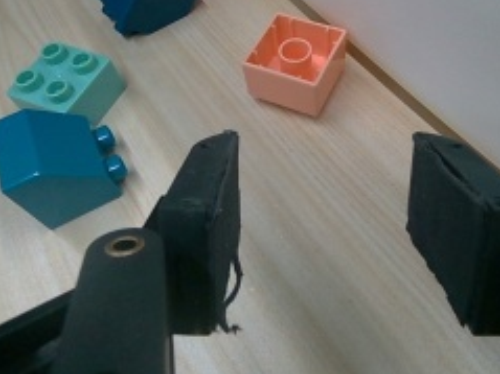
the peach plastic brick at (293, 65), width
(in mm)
35 mm
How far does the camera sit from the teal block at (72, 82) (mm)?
184 mm
